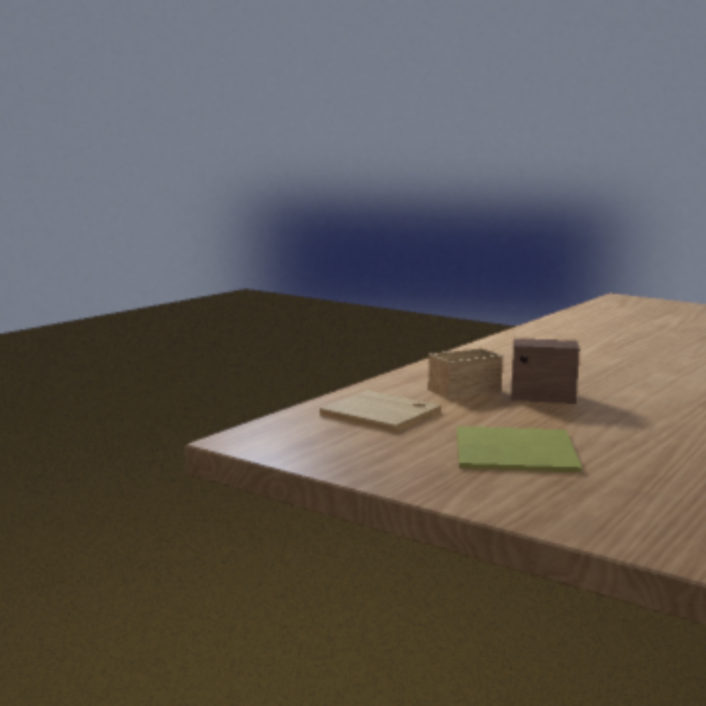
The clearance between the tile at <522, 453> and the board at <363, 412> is 45 millimeters.
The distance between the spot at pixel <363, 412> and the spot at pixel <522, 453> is 184 millimeters.
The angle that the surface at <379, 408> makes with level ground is 0 degrees.
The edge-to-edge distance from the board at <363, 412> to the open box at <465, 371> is 49 millimeters.
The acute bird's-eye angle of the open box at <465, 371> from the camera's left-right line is 28 degrees.
